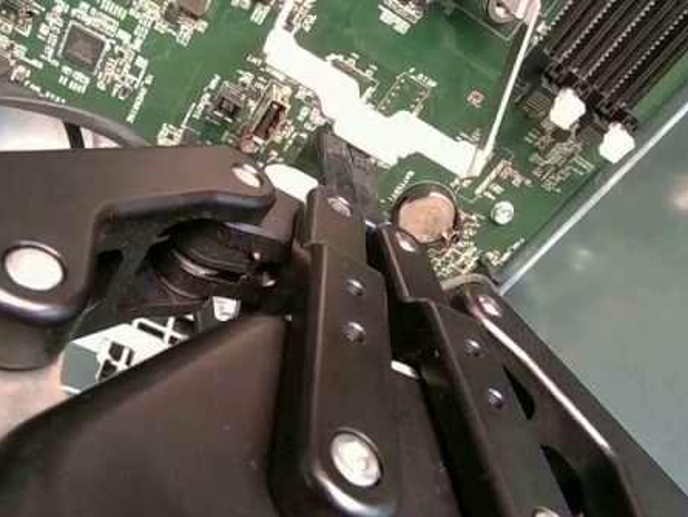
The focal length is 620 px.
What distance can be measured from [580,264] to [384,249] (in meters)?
0.12

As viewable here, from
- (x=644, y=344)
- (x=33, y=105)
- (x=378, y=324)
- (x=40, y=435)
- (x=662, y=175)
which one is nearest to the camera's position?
(x=40, y=435)

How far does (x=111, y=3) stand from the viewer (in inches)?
6.88

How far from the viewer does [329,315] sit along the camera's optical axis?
0.09 metres

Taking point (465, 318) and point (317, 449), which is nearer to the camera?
point (317, 449)

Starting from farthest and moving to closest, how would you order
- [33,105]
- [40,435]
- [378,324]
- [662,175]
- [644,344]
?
[644,344] > [662,175] > [33,105] > [378,324] > [40,435]

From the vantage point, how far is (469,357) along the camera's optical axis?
99 millimetres

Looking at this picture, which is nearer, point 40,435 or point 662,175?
point 40,435

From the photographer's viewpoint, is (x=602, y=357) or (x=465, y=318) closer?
(x=465, y=318)

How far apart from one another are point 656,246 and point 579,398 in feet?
0.43

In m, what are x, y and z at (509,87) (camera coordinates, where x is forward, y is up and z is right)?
(0.194, 0.053, 0.051)

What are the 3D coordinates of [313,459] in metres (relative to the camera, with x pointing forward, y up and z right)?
(0.064, -0.021, -0.003)

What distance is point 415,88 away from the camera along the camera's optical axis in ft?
0.64

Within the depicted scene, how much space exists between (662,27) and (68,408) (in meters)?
0.19

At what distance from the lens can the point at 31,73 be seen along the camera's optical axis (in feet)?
0.60

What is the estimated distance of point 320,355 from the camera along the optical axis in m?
0.08

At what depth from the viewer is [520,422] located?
0.299 feet

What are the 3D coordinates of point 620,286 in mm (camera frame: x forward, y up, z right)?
(236, -10, 102)

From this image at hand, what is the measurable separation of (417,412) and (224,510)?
39 mm

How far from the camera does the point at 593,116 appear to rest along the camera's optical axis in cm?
18.7

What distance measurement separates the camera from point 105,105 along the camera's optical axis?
0.19 m

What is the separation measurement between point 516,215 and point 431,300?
124 mm

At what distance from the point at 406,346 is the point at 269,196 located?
3.8 centimetres
